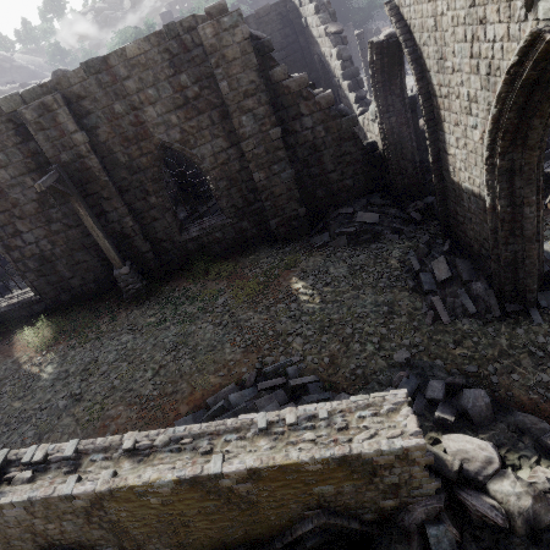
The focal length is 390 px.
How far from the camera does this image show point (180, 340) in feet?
35.4

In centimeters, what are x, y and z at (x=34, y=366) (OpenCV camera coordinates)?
(-711, 268, 1199)

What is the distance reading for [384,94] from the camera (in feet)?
37.7

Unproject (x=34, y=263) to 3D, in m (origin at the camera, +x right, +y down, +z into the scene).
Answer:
(-8.28, -0.43, 13.90)

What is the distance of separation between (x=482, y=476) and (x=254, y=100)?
1088cm

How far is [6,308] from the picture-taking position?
47.9 ft

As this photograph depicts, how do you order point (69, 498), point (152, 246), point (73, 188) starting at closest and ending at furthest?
point (69, 498), point (73, 188), point (152, 246)

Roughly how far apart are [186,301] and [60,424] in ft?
15.2

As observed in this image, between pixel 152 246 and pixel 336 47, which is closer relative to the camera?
pixel 152 246

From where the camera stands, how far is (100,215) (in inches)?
514

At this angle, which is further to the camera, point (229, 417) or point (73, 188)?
point (73, 188)

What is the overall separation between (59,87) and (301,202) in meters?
7.94

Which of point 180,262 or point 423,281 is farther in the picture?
point 180,262

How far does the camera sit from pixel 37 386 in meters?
11.0

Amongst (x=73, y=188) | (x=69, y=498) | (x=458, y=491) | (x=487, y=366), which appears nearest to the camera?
(x=69, y=498)

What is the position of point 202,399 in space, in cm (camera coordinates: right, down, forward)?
(-163, 280, 904)

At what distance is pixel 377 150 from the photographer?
13495 mm

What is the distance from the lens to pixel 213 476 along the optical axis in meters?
5.26

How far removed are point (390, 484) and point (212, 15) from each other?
11.9 m

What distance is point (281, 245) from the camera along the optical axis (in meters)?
13.9

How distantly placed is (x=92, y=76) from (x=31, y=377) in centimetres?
875

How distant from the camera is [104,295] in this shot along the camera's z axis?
14.4 m

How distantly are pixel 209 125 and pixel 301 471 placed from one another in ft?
34.1
